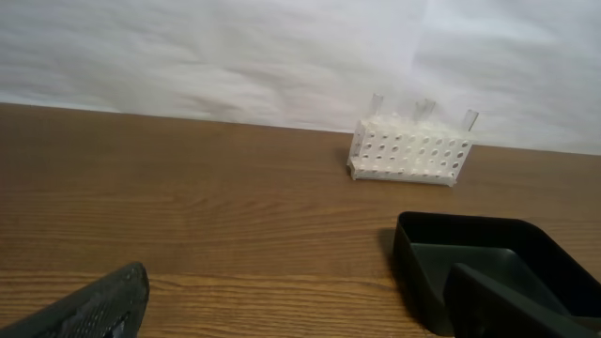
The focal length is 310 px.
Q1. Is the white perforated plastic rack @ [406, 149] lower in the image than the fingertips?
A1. no

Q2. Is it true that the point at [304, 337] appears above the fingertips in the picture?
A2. no

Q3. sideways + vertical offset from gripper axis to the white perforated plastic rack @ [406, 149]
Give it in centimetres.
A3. right by 16.3 centimeters, down by 10.8 centimeters

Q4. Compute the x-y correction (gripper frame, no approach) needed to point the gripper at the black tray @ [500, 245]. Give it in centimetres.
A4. right by 25.3 centimeters, down by 18.0 centimeters

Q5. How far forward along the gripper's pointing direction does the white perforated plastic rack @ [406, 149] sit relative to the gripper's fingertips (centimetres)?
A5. 37.3 centimeters

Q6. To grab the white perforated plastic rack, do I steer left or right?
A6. right

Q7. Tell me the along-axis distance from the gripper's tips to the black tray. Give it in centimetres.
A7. 23.6 centimeters

